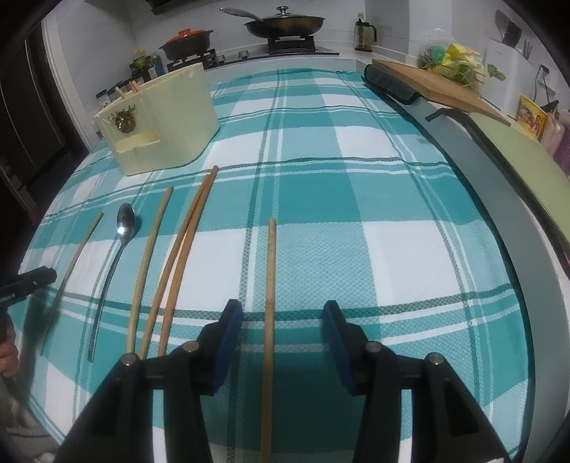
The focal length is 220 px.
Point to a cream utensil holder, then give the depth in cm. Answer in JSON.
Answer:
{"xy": [160, 131], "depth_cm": 21.6}

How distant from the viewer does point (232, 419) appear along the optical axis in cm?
10.4

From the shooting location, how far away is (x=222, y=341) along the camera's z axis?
8.1cm

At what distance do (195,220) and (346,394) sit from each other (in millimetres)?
191

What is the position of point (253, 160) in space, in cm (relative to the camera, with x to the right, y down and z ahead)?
(-3.4, -10.3, 24.6)

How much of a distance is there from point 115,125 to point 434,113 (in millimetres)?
431

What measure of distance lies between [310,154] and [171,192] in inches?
6.71

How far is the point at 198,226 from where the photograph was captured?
197 millimetres

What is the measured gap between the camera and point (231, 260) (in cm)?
17.2

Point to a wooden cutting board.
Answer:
[438, 85]

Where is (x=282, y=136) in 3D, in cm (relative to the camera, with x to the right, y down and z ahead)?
(0.2, -14.9, 27.1)

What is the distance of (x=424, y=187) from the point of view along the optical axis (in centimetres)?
19.4

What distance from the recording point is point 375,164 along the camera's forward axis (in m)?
0.22

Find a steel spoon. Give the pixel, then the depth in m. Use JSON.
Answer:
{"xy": [114, 267], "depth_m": 0.181}

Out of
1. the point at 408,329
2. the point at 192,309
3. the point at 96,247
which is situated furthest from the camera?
the point at 96,247

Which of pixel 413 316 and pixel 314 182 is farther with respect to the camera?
pixel 314 182

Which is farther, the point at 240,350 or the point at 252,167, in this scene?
the point at 252,167

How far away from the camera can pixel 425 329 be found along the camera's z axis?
120 mm

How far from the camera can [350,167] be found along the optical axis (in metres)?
0.22

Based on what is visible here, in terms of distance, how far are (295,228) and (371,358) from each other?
12.9cm
